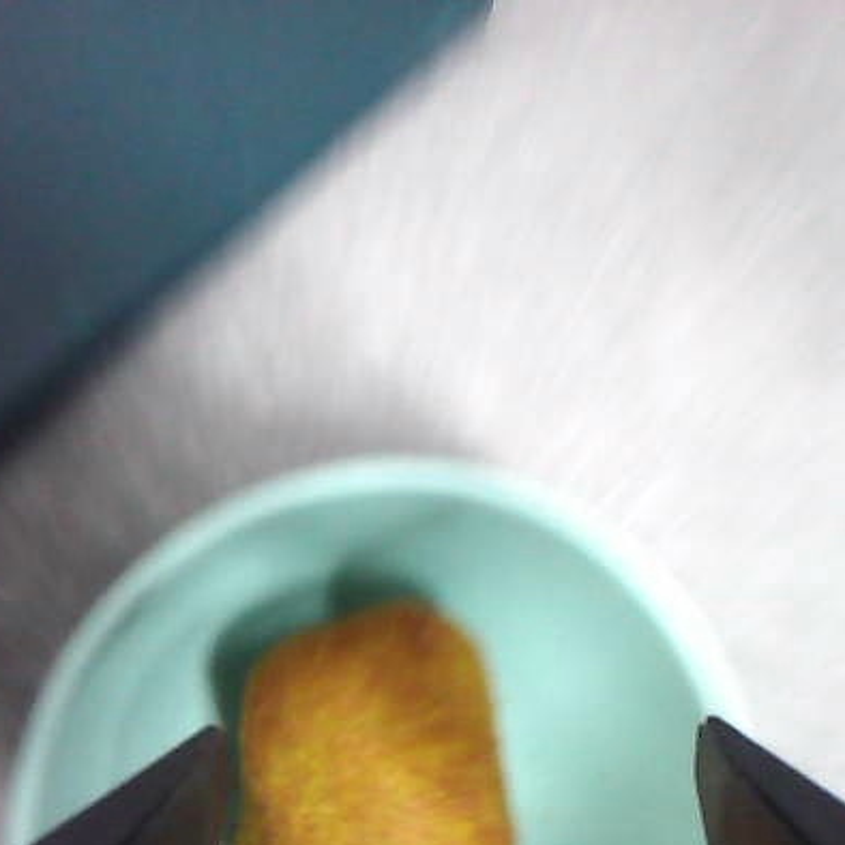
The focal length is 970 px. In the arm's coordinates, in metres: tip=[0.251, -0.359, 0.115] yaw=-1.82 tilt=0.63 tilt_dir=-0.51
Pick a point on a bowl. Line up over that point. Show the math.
Bowl: pixel (614, 644)
Spot straight below the gripper: (424, 754)
Gap right in the picture ≈ 0.038 m
Gap up in the picture ≈ 0.021 m
Picture right, in the arm's axes = (cos(yaw), sin(yaw)) = (cos(-1.82), sin(-1.82)) = (-0.247, -0.969)
Picture up, in the arm's axes = (-sin(yaw), cos(yaw)) = (0.969, -0.247)
Move = gap right × picture right + gap up × picture up = 0.038 × (-0.247, -0.969) + 0.021 × (0.969, -0.247) = (0.011, -0.042) m
New position = tip + move = (0.251, -0.359) + (0.011, -0.042) = (0.262, -0.401) m
Length of the move = √(0.011² + (-0.042)²) = 0.043 m
Lined up before moving (within 0.02 m)? 0.043 ≥ 0.02, so no
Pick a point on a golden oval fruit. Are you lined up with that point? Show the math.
Golden oval fruit: pixel (376, 794)
Spot straight below the gripper: (424, 754)
Gap right in the picture ≈ -0.009 m
Gap up in the picture ≈ -0.006 m
Picture right, in the arm's axes = (cos(yaw), sin(yaw)) = (cos(-1.82), sin(-1.82)) = (-0.247, -0.969)
Picture up, in the arm's axes = (-sin(yaw), cos(yaw)) = (0.969, -0.247)
Move = gap right × picture right + gap up × picture up = -0.009 × (-0.247, -0.969) + (-0.006) × (0.969, -0.247) = (-0.004, 0.010) m
New position = tip + move = (0.251, -0.359) + (-0.004, 0.010) = (0.247, -0.349) m
Length of the move = √((-0.004)² + 0.010²) = 0.011 m
Lined up (within 0.02 m)? 0.011 < 0.02, so yes
